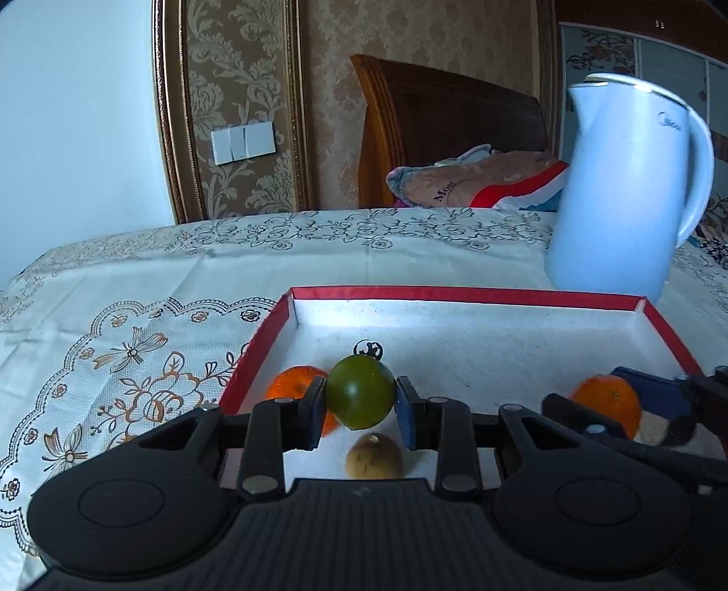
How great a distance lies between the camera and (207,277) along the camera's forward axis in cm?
35.3

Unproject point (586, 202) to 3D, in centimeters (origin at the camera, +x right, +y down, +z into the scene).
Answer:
(21.7, -9.6, 26.3)

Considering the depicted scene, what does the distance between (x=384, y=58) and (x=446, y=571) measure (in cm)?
136.0

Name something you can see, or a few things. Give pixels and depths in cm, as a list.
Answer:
- brown fruit (373, 457): 14.9 cm
- green tomato (361, 392): 13.6 cm
- tablecloth (137, 282): 35.5 cm
- red-rimmed box (454, 293): 25.3 cm
- orange fruit (296, 384): 17.8 cm

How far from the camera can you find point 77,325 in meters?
0.281

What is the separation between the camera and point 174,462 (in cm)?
6.1

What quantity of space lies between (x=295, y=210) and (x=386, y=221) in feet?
1.891

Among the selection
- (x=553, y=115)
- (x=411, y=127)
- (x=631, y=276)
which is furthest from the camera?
(x=553, y=115)

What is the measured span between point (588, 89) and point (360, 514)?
0.351 metres

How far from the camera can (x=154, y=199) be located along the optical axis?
2.302 feet

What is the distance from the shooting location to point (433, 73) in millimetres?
1138

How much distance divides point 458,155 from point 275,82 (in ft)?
2.729

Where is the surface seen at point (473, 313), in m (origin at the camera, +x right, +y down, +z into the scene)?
(0.088, 0.009, 0.255)

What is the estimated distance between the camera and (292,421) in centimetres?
10.3

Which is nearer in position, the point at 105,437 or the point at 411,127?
the point at 105,437

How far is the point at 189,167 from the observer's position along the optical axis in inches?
27.71

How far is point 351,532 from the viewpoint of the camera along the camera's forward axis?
48mm

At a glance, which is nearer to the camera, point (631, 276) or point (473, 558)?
point (473, 558)
